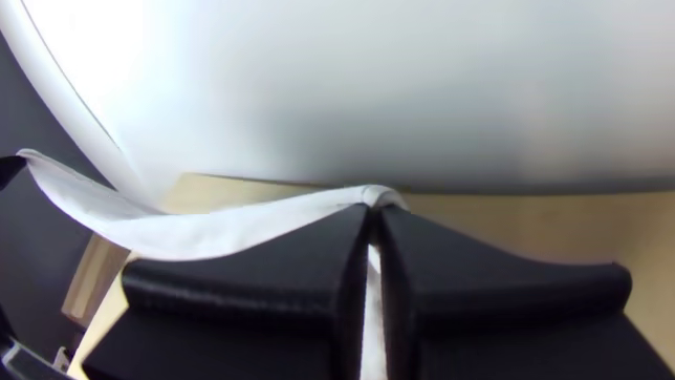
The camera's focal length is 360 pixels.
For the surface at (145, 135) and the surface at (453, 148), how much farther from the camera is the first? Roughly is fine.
about 369 millimetres

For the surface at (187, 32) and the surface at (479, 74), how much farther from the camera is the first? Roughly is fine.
about 115 millimetres

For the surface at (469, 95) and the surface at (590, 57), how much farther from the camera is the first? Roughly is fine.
about 115 millimetres

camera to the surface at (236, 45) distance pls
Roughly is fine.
about 510 millimetres

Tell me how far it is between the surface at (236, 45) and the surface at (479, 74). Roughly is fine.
about 361 millimetres

